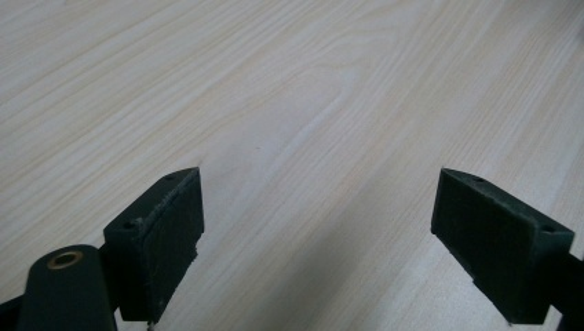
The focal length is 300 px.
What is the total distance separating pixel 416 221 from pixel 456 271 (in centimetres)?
2.8

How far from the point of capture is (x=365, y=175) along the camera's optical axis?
15.7 centimetres

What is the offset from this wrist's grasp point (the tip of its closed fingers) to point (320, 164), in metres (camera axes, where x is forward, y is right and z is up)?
(0.045, 0.005, 0.008)

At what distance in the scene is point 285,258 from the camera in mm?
139

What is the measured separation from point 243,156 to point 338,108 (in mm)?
62

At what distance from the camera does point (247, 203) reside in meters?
0.150

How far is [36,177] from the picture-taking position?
0.504ft

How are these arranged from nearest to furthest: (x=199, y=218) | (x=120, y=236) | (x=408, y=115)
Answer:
(x=120, y=236) < (x=199, y=218) < (x=408, y=115)

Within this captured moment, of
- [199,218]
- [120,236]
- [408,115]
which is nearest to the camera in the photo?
[120,236]

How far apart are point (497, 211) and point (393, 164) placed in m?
0.088

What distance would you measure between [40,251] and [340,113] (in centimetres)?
16.5

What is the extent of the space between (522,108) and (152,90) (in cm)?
22.2

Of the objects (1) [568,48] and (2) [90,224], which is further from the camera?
(1) [568,48]

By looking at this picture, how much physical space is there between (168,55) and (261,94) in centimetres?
6.7

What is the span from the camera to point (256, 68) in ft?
0.610

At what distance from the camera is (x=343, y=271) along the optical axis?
0.449ft

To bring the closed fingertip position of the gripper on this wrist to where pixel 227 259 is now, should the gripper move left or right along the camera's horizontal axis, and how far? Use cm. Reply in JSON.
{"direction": "left", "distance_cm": 3.9}

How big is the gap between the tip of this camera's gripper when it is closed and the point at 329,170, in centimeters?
4.6

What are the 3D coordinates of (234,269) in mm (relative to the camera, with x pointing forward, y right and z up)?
(136, -26, -47)

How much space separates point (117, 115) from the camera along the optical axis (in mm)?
170

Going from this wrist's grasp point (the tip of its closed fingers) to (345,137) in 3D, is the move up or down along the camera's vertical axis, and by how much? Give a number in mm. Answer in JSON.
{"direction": "up", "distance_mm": 23}

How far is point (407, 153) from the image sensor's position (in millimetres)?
162

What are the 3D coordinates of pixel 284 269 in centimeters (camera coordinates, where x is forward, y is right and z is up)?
(13.7, -0.4, -4.7)

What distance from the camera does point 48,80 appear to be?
7.09 inches

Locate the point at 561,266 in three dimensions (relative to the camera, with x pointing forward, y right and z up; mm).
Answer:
(64, 58, -22)

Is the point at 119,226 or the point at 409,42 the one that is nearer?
the point at 119,226

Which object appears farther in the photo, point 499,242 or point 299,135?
point 299,135
